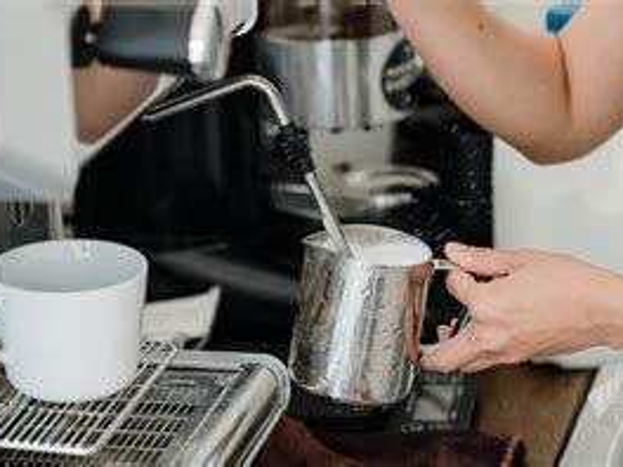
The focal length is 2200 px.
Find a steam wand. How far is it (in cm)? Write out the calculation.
Location: (286, 137)
Opposite edges: (204, 88), (352, 253)
Apparent size = sqrt((352 - 204)^2 + (253 - 88)^2) = 222 px
True size: about 14.2 cm
Distance = focal length * true size / apparent size = 2200 * 14.2 / 222 = 140.7 cm
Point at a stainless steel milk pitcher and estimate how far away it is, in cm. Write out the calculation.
Location: (362, 314)
Opposite edges: (340, 399), (383, 227)
Apparent size = sqrt((383 - 340)^2 + (399 - 227)^2) = 177 px
True size: about 11.1 cm
Distance = focal length * true size / apparent size = 2200 * 11.1 / 177 = 138.0 cm
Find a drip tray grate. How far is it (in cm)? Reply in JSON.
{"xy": [8, 406], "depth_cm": 131.4}
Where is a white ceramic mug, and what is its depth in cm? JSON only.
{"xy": [62, 317], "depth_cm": 125.3}
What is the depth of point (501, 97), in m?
1.616
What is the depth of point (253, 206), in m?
1.960
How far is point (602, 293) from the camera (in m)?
1.382
